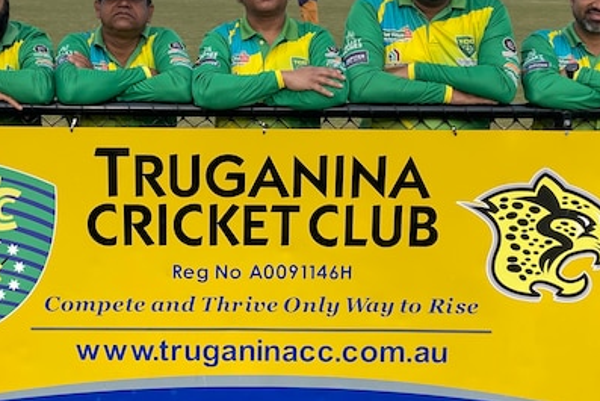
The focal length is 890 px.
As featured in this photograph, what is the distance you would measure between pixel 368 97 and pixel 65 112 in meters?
1.03

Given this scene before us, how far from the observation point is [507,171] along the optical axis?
3043mm

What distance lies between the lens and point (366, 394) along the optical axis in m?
3.20

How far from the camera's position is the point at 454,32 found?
3.50 meters

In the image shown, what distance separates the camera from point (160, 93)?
2939 mm

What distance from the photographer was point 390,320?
3134 millimetres

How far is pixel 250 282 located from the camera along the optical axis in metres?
3.05

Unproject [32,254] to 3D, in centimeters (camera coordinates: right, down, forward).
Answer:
(-91, 19, 297)

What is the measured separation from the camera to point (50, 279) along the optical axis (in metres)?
2.99

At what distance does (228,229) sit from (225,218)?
0.13 feet

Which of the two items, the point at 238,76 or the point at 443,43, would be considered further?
the point at 443,43

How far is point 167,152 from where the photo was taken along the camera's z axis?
2912mm

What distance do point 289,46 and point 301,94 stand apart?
1.62ft

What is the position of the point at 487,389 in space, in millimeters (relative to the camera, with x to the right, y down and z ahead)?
(655, 664, 3231)

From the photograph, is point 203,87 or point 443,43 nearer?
point 203,87

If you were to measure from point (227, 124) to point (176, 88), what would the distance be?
0.23 metres

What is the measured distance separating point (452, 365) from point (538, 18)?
2213 cm

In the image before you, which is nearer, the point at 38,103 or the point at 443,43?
the point at 38,103

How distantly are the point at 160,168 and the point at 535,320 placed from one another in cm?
140

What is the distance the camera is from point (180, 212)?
2.97 m

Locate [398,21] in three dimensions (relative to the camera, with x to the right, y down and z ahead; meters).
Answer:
(0.38, -0.70, 3.52)
